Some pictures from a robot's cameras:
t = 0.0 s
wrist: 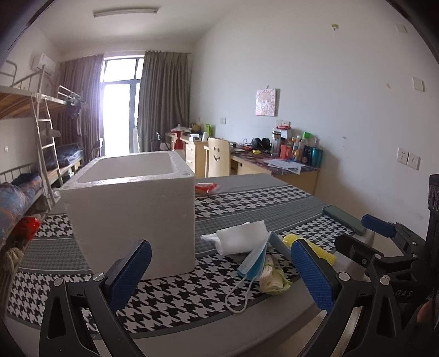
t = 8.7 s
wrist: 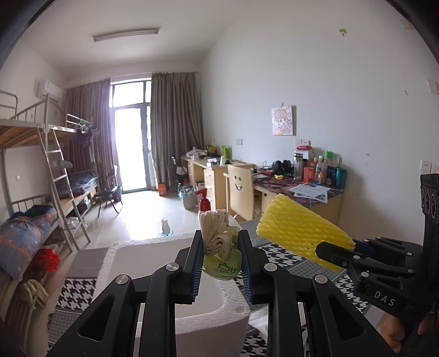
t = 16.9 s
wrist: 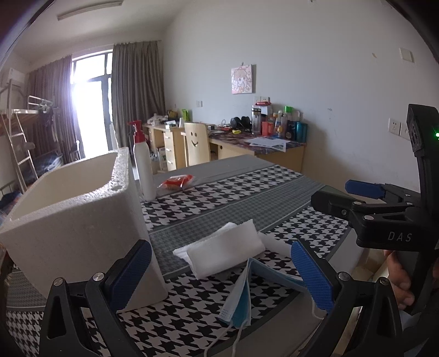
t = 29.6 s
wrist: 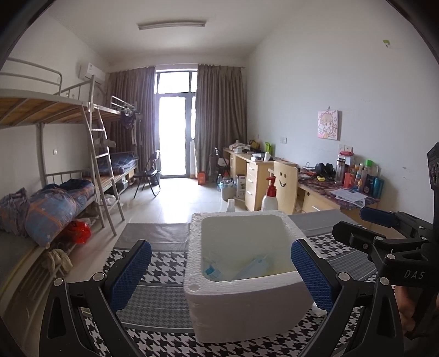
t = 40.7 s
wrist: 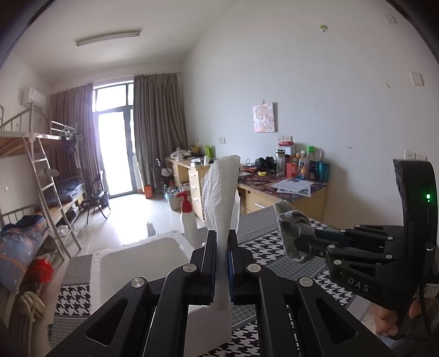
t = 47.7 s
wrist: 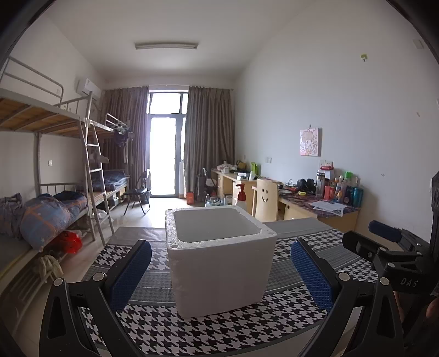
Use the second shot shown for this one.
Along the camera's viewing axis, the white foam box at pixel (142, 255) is 240 mm out.
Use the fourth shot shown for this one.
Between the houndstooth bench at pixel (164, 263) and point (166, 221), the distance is 1740 mm.
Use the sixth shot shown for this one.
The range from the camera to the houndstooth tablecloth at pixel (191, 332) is 208 mm.
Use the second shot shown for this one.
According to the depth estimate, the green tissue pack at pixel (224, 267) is 98 mm from the camera.
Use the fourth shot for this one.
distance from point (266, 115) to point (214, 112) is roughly 1296 mm
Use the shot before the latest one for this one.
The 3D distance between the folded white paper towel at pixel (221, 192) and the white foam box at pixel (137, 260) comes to 230 mm.
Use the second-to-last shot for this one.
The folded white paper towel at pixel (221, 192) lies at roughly 123 mm from the camera.
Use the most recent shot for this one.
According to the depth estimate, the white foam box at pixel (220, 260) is 228 mm from the camera.
